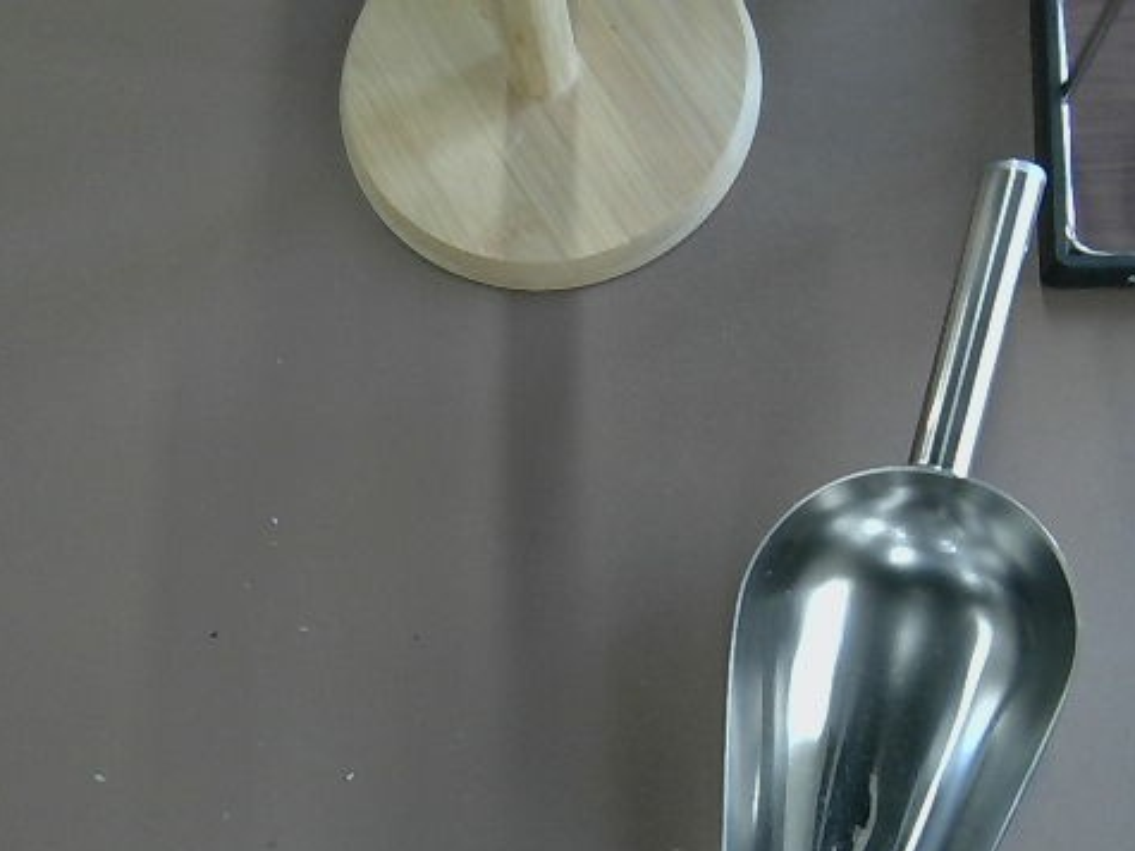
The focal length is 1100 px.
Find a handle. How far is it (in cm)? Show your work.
Position in the image: (1009, 197)
Opposite edges: (938, 466), (1018, 161)
Apparent span = √((1018 − 938)² + (466 − 161)²) = 315 px
Actual span ≈ 9.1 cm
Depth = focal length × actual span / apparent span = 1100 × 9.1 / 315 = 31.8 cm
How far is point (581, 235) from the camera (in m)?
0.379
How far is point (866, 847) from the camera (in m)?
0.331
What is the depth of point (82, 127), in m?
0.414
